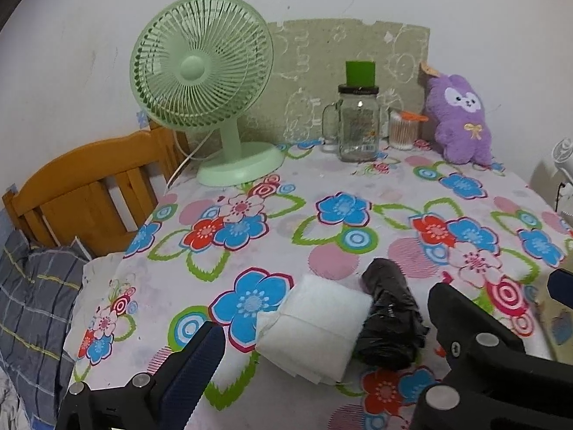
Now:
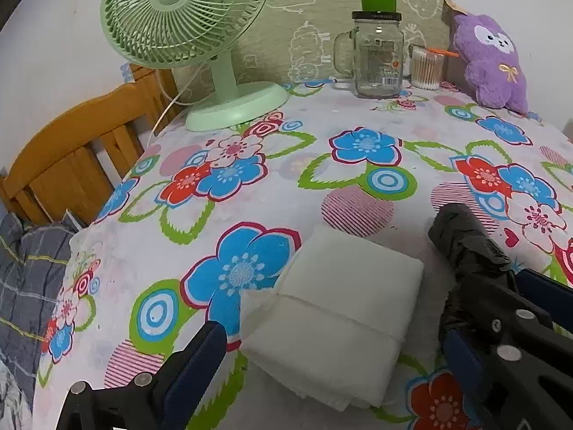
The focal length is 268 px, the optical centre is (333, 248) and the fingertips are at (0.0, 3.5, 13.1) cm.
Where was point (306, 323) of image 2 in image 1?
[296, 331]
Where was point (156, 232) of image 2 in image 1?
[184, 270]
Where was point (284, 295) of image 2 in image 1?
[283, 314]
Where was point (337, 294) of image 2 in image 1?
[316, 315]
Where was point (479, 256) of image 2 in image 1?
[392, 296]
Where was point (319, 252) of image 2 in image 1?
[305, 290]
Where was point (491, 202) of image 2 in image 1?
[436, 251]
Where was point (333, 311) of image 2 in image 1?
[313, 324]
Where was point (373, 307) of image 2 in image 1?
[338, 323]
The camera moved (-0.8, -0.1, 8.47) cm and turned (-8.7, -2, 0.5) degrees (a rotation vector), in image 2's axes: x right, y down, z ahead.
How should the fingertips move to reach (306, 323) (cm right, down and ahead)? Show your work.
Same point in image 1: (296, 331)
Lens distortion: too large to triangulate
Depth by eye ≈ 11.1 cm
Right of the camera = (x - centre x) × depth / focal length = (306 - 333) × 11.1 / 268 = -1.1 cm
Down from the camera = (y - centre y) × depth / focal length = (323 - 248) × 11.1 / 268 = 3.1 cm
Offset = (right, down, depth) - fingertips = (-1.1, 3.1, 11.1) - (0.0, 3.5, 13.1) = (-1.1, -0.4, -2.0) cm
If I closed now, would that point be between the fingertips? yes
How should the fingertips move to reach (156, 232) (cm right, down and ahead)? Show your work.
Same point in image 1: (184, 270)
Lens distortion: too large to triangulate
Depth by eye ≈ 19.6 cm
Right of the camera ≈ -15.4 cm
Down from the camera ≈ -1.4 cm
Offset = (right, down, depth) - fingertips = (-15.4, -1.4, 19.6) - (0.0, 3.5, 13.1) = (-15.4, -4.9, 6.5) cm
If I closed now, would that point be between the fingertips? no
